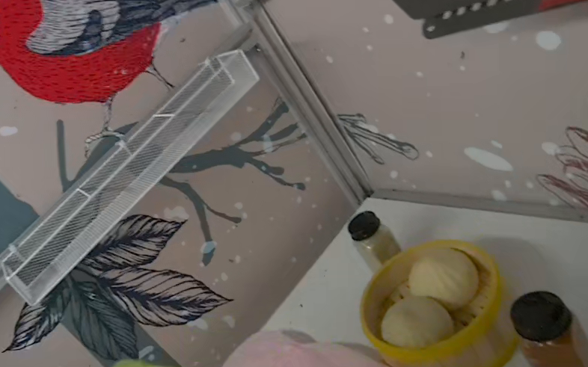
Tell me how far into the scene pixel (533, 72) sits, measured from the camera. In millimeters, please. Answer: 661 millimeters
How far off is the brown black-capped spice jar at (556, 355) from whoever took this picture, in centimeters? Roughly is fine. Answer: 49 centimeters
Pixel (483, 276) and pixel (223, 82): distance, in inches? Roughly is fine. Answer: 17 inches
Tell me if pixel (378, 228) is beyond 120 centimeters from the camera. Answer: nope
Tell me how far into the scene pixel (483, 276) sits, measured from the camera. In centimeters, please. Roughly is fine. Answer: 65 centimeters
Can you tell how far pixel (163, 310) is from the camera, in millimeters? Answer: 814 millimeters
